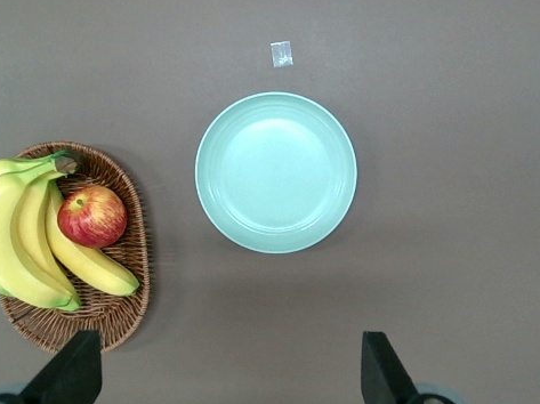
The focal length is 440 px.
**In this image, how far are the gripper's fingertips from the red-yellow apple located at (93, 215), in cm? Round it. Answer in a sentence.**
The straight-line distance between the gripper tips and the red-yellow apple located at (93, 215) is 39 centimeters.

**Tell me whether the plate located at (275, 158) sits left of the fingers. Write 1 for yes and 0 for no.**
0

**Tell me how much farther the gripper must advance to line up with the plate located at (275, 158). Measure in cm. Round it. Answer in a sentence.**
Along the gripper's pointing direction, the plate located at (275, 158) lies ahead of the fingertips by 40 centimeters.

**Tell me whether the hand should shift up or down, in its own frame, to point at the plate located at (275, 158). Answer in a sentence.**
In the gripper frame, pointing straight at the plate located at (275, 158) requires the gripper to move up.

